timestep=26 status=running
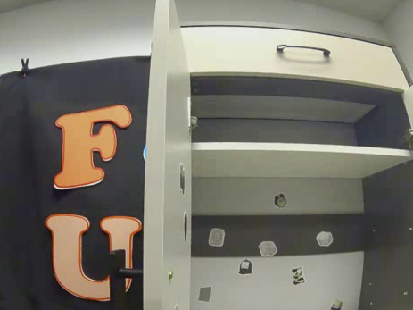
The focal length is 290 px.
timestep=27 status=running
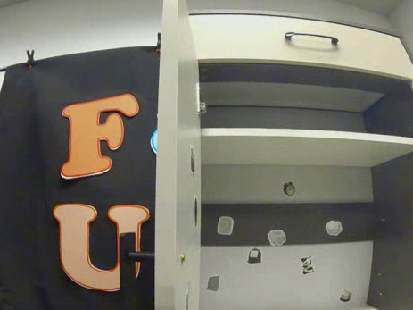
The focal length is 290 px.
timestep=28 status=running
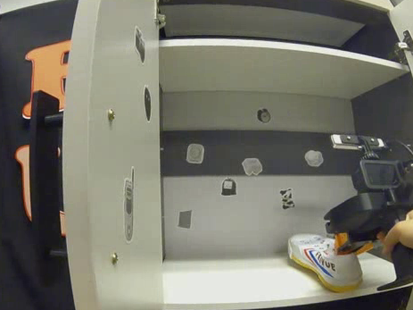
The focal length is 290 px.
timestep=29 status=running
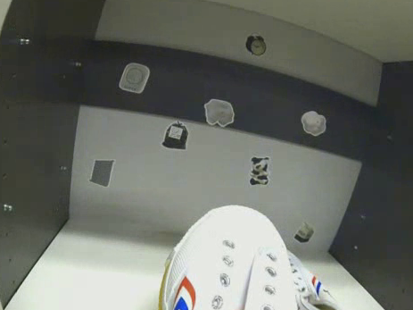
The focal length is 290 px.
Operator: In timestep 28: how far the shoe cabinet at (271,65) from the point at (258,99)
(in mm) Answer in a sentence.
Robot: The 3D distance between the shoe cabinet at (271,65) and the point at (258,99) comes to 158 millimeters.
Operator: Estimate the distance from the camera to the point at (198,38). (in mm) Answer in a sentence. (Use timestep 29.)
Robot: Along the camera's viewing axis, the point at (198,38) is 515 millimeters out.
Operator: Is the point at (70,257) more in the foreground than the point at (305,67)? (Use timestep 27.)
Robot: no
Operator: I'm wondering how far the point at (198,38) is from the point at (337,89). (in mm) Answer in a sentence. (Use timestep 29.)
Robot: Measured point to point, the point at (337,89) and the point at (198,38) are 324 millimeters apart.
